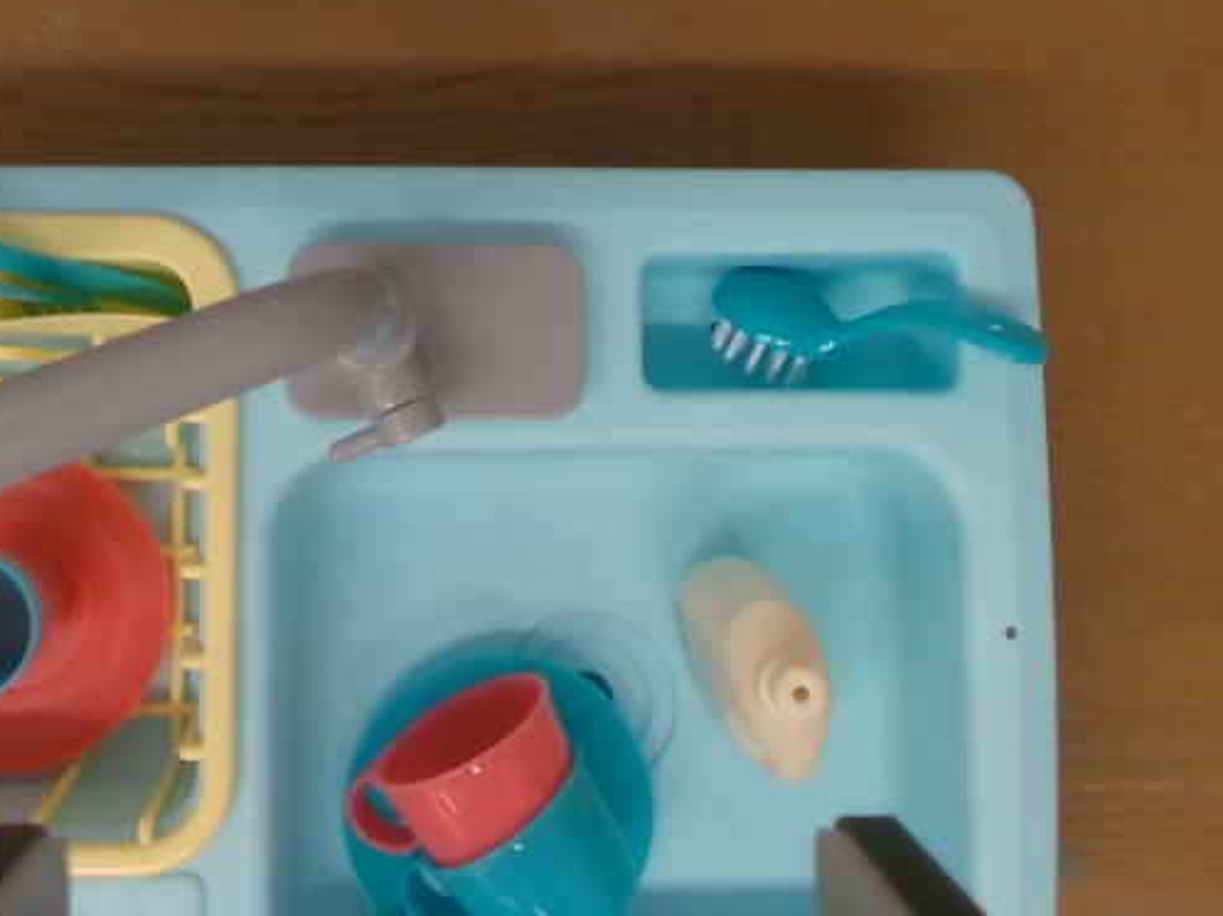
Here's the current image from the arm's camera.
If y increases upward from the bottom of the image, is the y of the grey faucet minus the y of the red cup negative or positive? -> positive
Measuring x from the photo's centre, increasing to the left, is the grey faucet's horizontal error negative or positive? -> positive
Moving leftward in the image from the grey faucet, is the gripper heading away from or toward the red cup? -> away from
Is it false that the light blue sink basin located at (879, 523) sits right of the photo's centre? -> no
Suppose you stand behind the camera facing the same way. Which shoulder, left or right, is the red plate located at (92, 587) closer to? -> left
